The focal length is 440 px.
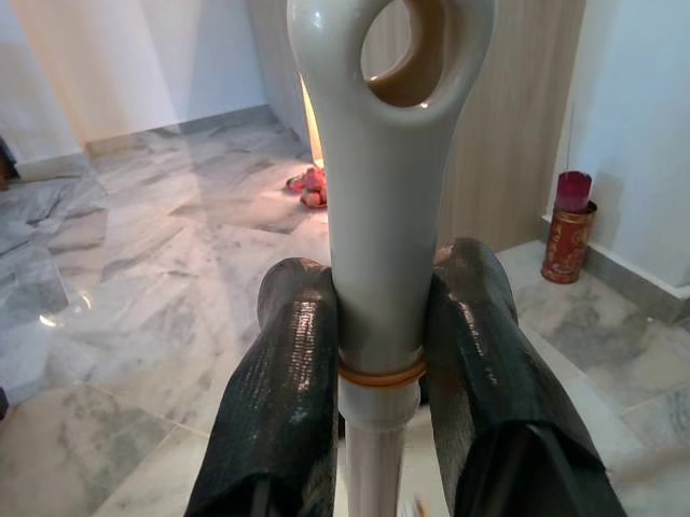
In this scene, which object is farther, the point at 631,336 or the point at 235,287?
the point at 235,287

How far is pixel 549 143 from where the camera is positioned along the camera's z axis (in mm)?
1202

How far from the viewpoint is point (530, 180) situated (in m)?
1.255

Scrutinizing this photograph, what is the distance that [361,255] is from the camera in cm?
7.8

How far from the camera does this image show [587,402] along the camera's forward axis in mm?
915

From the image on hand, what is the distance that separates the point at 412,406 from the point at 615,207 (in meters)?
1.210

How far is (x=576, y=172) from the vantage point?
110.6cm

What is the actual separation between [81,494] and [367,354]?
41.36 inches

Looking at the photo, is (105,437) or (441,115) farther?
(105,437)

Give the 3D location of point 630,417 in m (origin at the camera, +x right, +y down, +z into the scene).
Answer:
(0.573, 0.328, 0.884)

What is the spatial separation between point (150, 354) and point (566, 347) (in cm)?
104.2

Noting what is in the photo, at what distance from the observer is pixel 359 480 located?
0.425ft

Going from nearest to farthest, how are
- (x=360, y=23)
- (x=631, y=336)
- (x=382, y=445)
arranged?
(x=360, y=23) < (x=382, y=445) < (x=631, y=336)

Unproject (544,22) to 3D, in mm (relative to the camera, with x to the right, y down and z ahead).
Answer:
(446, -530, 988)

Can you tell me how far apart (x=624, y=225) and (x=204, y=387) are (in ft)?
3.643

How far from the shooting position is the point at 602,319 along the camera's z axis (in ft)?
3.598

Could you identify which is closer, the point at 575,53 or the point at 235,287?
the point at 575,53

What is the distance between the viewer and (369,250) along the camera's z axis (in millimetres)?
77

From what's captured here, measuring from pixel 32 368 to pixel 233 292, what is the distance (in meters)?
0.549

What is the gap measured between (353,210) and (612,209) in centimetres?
124.9

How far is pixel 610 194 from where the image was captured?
111.1 centimetres

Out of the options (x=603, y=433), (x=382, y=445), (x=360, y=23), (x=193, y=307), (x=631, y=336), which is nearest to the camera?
(x=360, y=23)

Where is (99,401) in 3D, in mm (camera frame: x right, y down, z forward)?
(-592, 347, 1043)
